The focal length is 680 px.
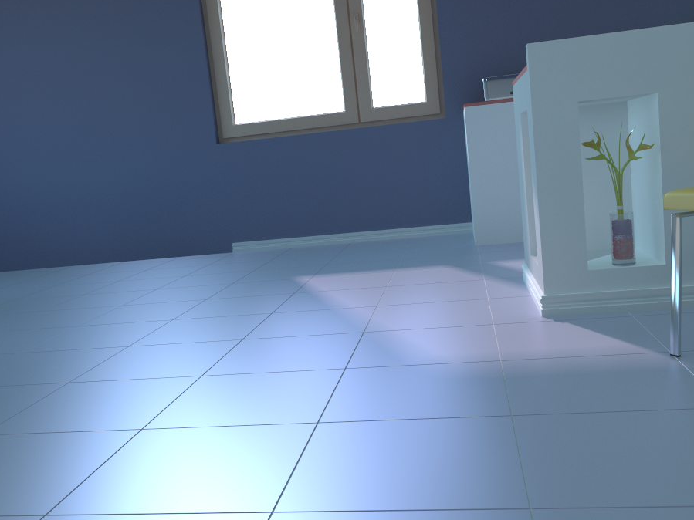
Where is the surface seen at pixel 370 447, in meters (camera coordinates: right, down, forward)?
(0.04, 0.34, 1.27)

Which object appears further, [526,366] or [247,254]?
[247,254]

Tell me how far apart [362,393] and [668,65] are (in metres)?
1.26

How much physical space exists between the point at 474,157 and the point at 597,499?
2.75m

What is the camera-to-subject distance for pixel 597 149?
205 centimetres

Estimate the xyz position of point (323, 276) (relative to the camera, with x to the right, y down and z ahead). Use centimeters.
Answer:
(-11, 8, 319)

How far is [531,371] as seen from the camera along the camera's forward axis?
158 cm

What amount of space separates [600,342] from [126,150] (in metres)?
3.60

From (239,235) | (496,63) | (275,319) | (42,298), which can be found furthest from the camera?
(239,235)

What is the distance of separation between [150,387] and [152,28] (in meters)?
3.25

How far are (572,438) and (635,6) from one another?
11.3 ft

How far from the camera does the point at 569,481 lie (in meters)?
1.07

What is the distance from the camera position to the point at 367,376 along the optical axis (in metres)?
1.67

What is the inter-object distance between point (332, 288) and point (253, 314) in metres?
0.45

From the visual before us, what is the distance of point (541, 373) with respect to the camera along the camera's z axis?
5.14ft

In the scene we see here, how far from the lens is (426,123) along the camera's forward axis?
4.18 meters

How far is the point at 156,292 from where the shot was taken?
3.23 meters

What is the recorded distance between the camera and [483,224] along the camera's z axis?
363cm

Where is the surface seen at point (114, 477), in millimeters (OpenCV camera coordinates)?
(-422, 396, 1246)

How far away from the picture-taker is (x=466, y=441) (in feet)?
4.09

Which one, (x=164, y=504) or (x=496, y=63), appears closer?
(x=164, y=504)

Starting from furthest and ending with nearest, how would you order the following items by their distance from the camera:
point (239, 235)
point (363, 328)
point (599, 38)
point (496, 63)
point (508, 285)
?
point (239, 235)
point (496, 63)
point (508, 285)
point (363, 328)
point (599, 38)

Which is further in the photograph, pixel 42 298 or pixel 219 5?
pixel 219 5
